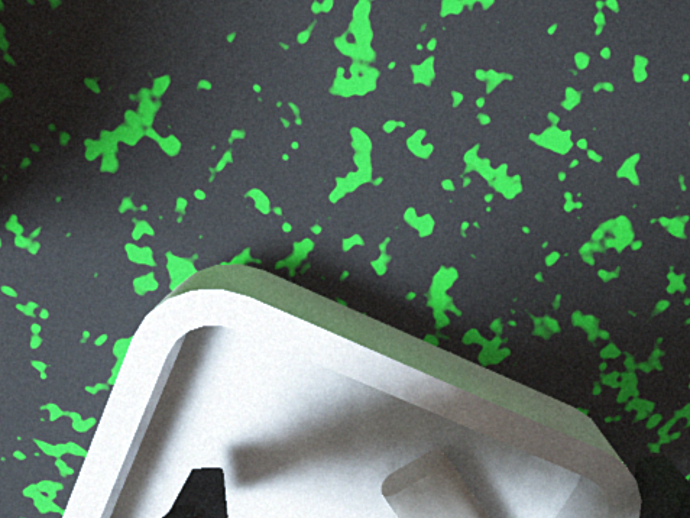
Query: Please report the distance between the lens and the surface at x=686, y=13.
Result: 13 cm
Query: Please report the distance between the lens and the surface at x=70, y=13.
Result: 13 cm
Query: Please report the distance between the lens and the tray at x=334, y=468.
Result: 15 cm
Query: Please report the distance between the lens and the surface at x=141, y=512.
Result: 16 cm
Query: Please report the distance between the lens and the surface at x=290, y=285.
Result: 14 cm
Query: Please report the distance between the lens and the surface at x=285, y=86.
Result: 13 cm
